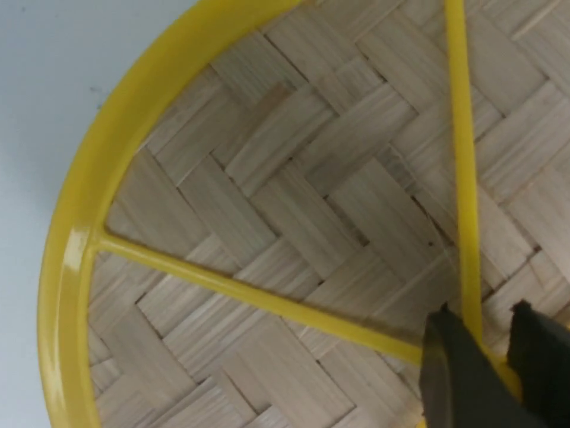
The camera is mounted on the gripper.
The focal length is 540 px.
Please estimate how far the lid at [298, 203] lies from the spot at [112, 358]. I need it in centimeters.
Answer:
6.8 centimeters
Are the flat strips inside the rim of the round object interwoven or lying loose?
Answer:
Interwoven
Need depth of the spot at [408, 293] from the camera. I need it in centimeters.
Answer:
12.8 centimeters
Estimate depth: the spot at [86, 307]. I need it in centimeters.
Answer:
14.8 centimeters
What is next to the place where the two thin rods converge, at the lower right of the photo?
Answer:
The dark fingers of the gripper are next to the place where the rods converge.
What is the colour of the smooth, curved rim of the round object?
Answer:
The curved rim is yellow.
